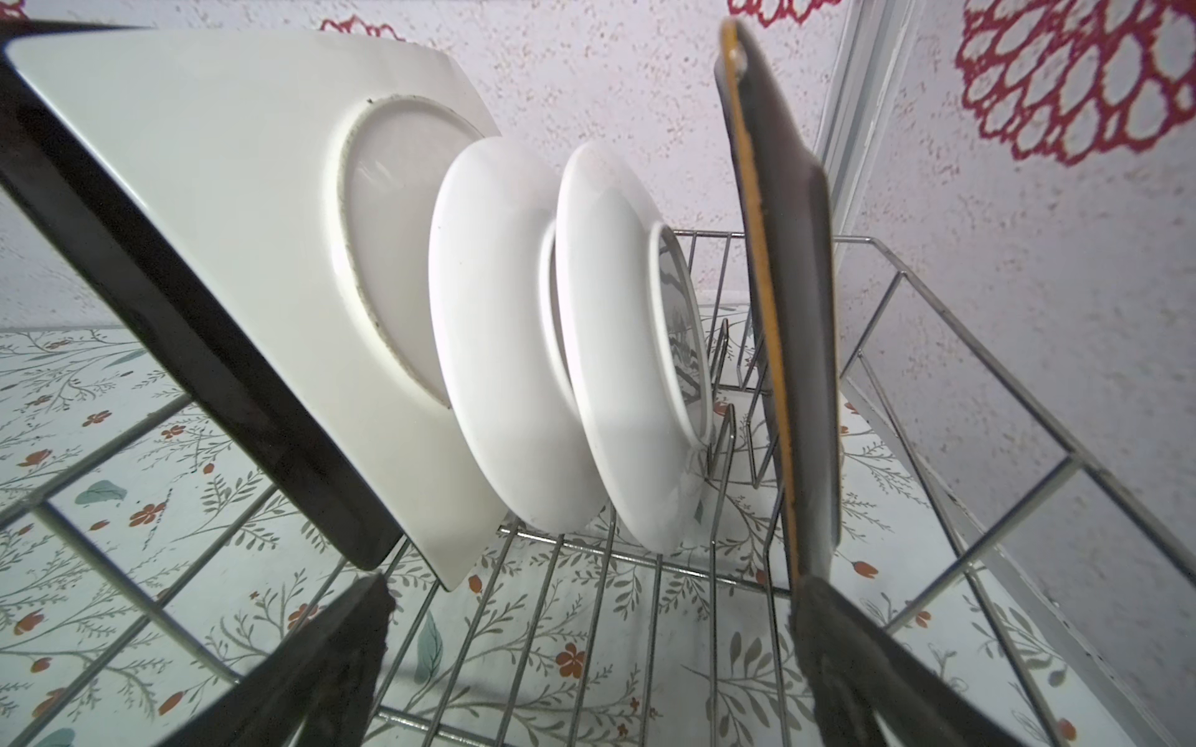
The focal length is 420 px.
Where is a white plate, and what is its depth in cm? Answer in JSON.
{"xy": [628, 304], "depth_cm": 16.1}
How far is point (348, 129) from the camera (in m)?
0.162
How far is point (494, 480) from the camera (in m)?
0.161
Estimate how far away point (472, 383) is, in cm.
15.3
